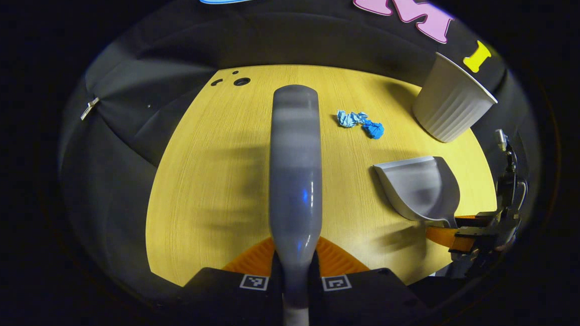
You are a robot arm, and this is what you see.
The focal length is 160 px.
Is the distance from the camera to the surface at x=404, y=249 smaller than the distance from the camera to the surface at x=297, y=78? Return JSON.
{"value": true}

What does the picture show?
A wrist-camera view of a gripper holding a long grey object above a wooden table with crumpled blue wrappers, a dustpan and a light-coloured bin.

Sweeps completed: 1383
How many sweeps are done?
1383 sweeps

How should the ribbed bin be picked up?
Grip it gently by the rim or side and keep it upright so it doesn't tip over.

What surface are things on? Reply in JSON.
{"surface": "table", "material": "light wood look"}

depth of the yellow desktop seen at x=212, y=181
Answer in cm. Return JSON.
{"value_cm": 25.9}

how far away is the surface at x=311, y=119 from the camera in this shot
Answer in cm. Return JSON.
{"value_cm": 11.7}

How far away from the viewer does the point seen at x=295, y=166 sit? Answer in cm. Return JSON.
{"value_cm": 10.7}

